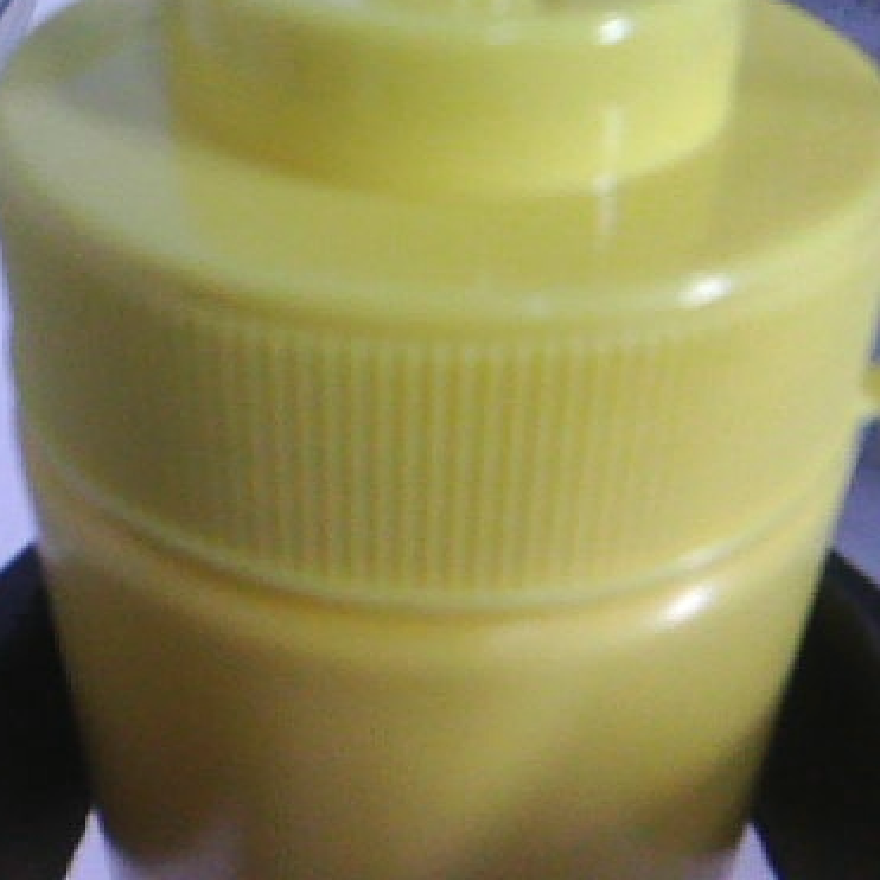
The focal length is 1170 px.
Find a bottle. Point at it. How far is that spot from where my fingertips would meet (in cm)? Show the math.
Where the fingertips would meet: at (449, 603), depth ~ 11.7 cm
Bottle: at (451, 233), depth ~ 6.3 cm
Ahead = object depth - fingertip depth = 6.3 - 11.7 = -5.4 cm
Right of the fingertips ~ -0.1 cm
Down from the fingertips ~ -3.5 cm
Straight-line distance = sqrt(ahead**2 + right**2 + down**2) = sqrt((-5.4)**2 + (-0.1)**2 + (-3.5)**2) = 6.4 cm
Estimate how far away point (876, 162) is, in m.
0.072
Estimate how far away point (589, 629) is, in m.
0.068
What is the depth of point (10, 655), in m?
0.086
